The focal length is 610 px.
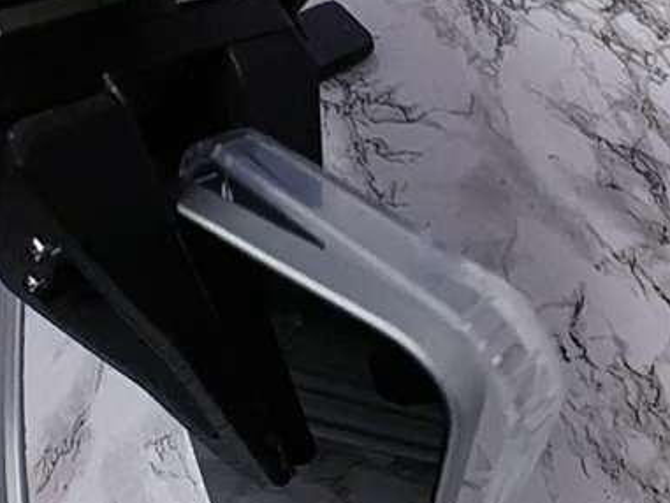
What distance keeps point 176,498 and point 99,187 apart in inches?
6.73

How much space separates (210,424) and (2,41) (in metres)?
0.076

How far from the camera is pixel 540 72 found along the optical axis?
11.81 inches

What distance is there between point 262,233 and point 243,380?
29mm

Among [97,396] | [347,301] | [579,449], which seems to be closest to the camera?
[347,301]

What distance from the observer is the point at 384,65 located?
1.096 ft

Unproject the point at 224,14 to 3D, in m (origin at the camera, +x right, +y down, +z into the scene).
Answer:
(-0.021, -0.042, 0.103)

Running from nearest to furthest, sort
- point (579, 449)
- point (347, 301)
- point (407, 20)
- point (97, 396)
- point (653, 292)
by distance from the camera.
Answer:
point (347, 301), point (579, 449), point (653, 292), point (97, 396), point (407, 20)

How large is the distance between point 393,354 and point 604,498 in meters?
0.148

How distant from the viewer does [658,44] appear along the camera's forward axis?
293 millimetres

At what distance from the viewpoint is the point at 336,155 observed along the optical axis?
300mm

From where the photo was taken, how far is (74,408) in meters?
0.254

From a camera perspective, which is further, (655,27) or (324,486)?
(655,27)

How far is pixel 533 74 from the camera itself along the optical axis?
30.1cm

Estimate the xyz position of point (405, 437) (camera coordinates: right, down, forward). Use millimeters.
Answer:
(10, 26, 83)

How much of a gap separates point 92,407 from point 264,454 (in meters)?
0.179

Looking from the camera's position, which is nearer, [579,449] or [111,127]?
[111,127]

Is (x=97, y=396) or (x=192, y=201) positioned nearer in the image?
(x=192, y=201)

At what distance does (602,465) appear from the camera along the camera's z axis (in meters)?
0.183

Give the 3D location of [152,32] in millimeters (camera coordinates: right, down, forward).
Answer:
(-31, -36, 95)

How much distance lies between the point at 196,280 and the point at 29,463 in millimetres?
212

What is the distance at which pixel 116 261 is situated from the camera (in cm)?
8.7

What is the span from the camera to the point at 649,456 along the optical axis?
17.9cm
